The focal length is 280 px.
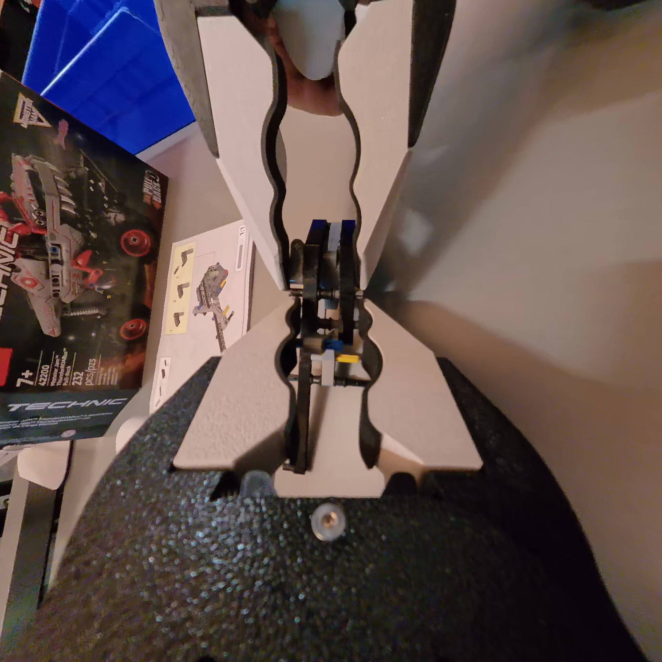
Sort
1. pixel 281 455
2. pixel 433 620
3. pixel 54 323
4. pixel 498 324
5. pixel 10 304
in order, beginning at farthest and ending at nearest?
1. pixel 54 323
2. pixel 10 304
3. pixel 498 324
4. pixel 281 455
5. pixel 433 620

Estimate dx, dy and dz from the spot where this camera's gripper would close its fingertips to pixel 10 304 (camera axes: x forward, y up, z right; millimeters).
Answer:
(73, 7, -260)

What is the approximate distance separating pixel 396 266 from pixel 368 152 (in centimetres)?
8.9

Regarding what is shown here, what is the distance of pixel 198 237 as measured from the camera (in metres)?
0.298

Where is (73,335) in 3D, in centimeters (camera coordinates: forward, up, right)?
(26.0, -0.4, -24.1)

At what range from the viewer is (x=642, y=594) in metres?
0.115

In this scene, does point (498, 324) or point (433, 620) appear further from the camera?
point (498, 324)

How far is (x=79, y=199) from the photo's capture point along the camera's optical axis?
26.8cm

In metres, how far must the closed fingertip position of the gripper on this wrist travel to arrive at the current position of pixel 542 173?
0.140

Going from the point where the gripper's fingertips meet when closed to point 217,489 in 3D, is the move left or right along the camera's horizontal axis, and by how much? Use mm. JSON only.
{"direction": "left", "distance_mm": 24}

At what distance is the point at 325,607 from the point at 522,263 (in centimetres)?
17.4

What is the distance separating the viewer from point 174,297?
0.991 ft

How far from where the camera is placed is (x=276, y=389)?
0.270 ft

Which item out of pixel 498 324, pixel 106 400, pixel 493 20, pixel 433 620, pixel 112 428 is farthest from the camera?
pixel 112 428

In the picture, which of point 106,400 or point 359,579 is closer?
point 359,579

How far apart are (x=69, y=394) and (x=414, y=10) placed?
35.8 centimetres

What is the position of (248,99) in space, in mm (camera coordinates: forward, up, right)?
(103, 86, -31)

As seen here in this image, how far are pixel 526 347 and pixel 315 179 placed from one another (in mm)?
200

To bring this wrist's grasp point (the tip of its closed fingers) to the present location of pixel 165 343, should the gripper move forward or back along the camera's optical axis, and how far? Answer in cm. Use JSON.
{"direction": "forward", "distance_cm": 14.4}

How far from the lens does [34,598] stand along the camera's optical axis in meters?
0.346

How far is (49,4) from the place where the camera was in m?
0.383

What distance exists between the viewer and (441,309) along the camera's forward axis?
171 mm

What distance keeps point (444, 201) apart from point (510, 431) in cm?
15.8

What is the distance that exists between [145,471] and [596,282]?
0.645 ft

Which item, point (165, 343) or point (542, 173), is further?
point (165, 343)

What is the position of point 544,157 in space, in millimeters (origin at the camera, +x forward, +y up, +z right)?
(156, 98, 121)

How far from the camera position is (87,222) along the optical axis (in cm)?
27.3
